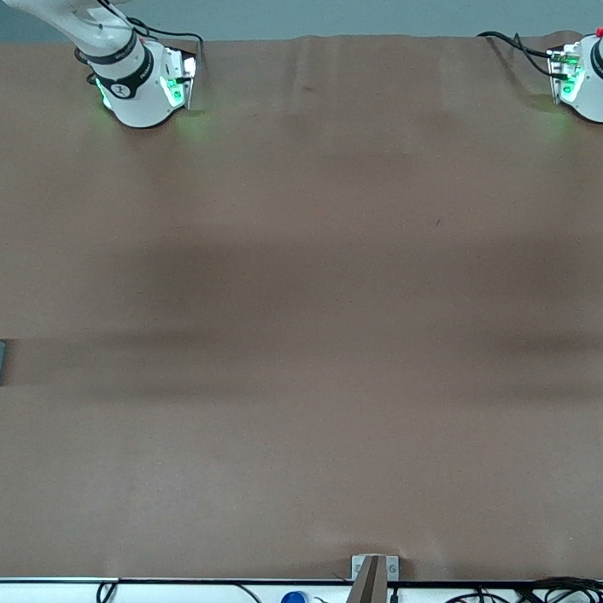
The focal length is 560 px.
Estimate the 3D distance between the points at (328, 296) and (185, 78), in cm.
65.5
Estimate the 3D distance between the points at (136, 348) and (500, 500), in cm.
75.0
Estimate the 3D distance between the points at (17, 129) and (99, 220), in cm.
33.2
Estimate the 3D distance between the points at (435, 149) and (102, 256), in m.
0.753
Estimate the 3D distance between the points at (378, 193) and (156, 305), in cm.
52.0
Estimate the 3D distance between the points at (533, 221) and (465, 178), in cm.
17.4
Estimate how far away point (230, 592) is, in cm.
96.9
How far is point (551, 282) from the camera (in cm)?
114.0
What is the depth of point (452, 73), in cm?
132.6
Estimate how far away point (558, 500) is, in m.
0.994
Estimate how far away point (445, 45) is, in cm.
135.9
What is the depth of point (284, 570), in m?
0.966
